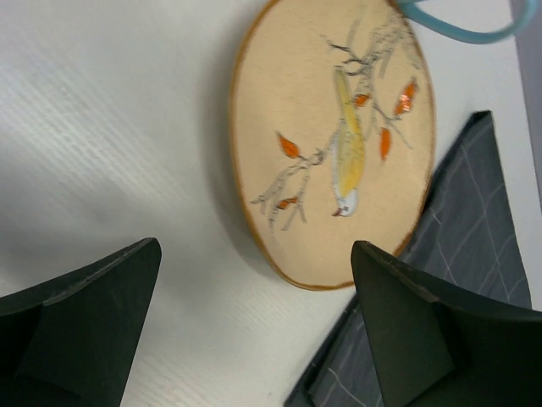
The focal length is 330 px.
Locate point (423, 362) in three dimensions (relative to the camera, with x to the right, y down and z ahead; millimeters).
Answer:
(39, 38, 81)

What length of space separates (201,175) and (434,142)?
0.21m

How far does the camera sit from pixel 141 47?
0.16 metres

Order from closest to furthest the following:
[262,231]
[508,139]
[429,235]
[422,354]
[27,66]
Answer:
1. [422,354]
2. [27,66]
3. [262,231]
4. [429,235]
5. [508,139]

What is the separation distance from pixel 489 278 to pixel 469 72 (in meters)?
0.27

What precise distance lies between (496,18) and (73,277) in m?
0.50

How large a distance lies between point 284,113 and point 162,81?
71 mm

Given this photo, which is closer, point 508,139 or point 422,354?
point 422,354

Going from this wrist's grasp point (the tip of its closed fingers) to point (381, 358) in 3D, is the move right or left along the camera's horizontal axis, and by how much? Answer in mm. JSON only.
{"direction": "right", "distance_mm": 44}

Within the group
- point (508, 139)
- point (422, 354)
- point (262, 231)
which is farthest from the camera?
point (508, 139)

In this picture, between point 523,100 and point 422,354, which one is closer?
point 422,354

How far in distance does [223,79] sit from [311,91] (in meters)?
0.06

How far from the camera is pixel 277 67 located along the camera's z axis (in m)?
0.19

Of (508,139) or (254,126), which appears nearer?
(254,126)

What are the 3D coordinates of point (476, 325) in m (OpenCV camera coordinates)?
(0.039, 0.021, 0.061)

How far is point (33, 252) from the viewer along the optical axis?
140 millimetres

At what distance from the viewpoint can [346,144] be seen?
9.26 inches

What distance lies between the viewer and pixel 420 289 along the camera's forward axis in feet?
0.29

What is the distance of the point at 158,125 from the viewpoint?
0.17 meters

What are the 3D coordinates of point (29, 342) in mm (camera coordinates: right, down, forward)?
(-50, 28, 69)

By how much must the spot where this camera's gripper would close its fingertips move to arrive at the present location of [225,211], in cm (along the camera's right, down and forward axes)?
(-1.9, -1.5, 4.5)

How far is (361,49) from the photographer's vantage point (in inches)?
8.97

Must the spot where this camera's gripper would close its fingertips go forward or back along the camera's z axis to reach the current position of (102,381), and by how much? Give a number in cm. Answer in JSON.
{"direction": "back", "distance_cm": 5.0}

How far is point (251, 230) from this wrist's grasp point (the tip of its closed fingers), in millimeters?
34

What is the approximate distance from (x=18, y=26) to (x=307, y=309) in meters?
0.23

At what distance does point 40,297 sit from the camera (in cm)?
8.2

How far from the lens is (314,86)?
211 mm
